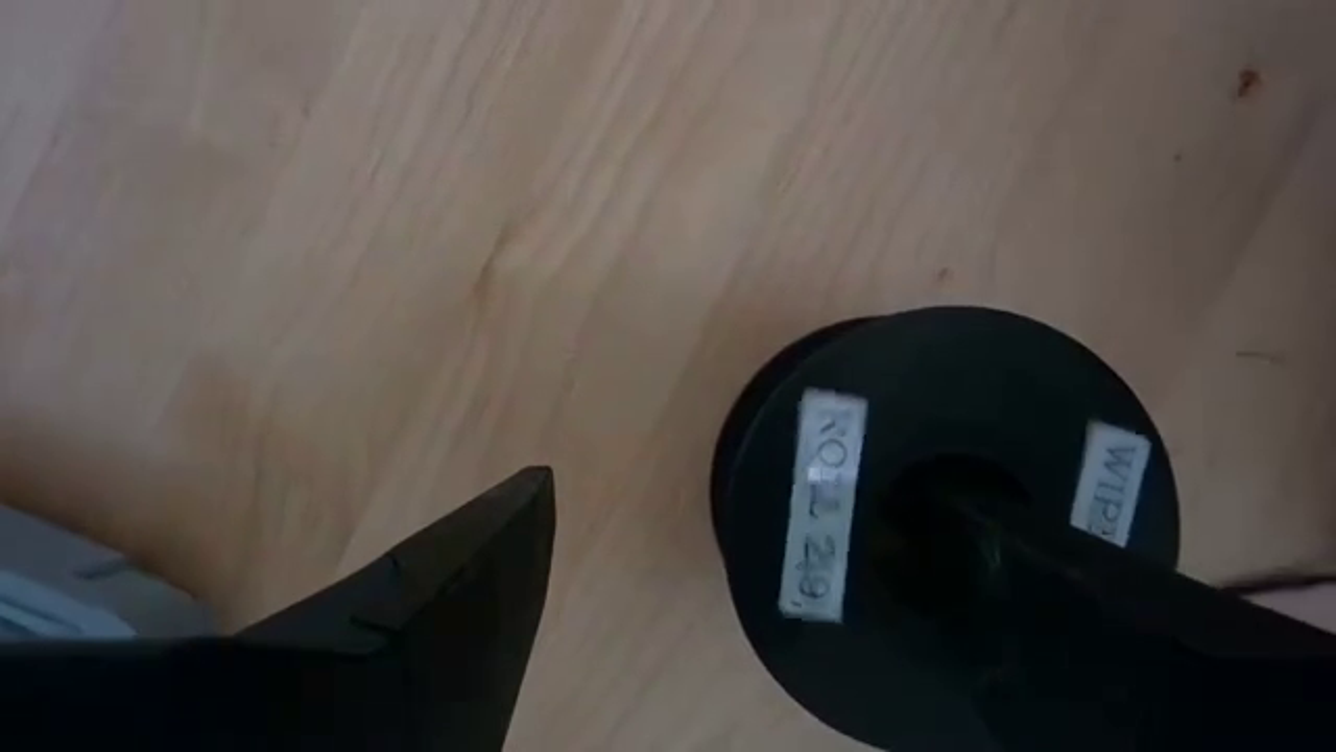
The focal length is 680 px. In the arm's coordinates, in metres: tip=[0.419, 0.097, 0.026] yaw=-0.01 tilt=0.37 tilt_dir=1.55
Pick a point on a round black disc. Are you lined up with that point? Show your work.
Round black disc: pixel (942, 521)
Where the gripper would land: (735, 500)
Gap right in the image ~ 0.027 m
Gap up in the image ~ -0.001 m
Image right, in the arm's axes = (cos(yaw), sin(yaw)) = (cos(-0.01), sin(-0.01)) = (1.000, -0.010)
Image up, in the arm's axes = (-sin(yaw), cos(yaw)) = (0.010, 1.000)
Move = gap right * image right + gap up * image up = 0.027 * (1.000, -0.010) + (-0.001) * (0.010, 1.000) = (0.027, -0.001) m
New position = tip + move = (0.419, 0.097) + (0.027, -0.001) = (0.446, 0.096) m
Distance to move = sqrt(0.027**2 + (-0.001)**2) = 0.027 m
Lined up (within 0.02 m)? 0.027 >= 0.02, so no
